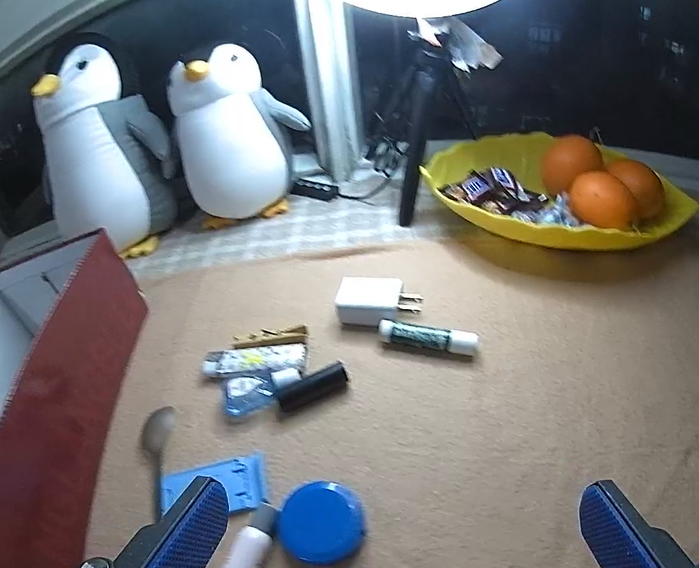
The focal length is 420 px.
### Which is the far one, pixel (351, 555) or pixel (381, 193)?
Looks like pixel (381, 193).

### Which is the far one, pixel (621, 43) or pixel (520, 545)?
Looks like pixel (621, 43).

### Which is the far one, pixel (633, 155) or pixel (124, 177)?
Looks like pixel (633, 155).

